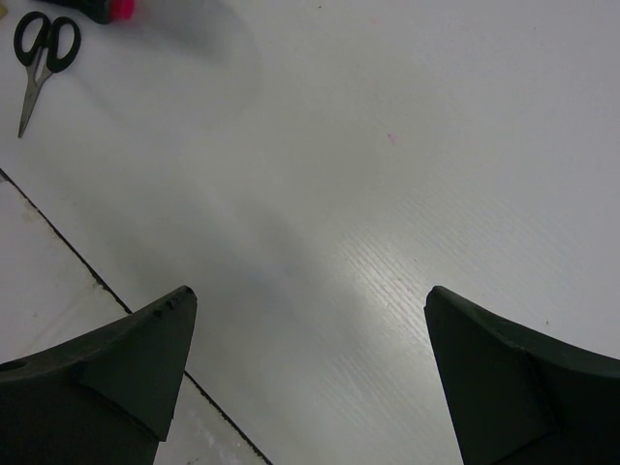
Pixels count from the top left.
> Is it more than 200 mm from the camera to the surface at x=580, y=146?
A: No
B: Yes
B
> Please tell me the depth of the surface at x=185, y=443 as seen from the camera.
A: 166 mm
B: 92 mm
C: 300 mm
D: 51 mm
C
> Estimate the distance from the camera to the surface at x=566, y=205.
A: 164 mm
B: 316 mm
B
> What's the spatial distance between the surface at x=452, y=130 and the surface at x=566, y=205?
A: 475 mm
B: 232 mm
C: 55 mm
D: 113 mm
D
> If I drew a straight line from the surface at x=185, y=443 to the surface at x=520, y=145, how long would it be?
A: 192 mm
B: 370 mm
B
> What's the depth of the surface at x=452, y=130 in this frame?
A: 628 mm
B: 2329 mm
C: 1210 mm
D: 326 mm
D
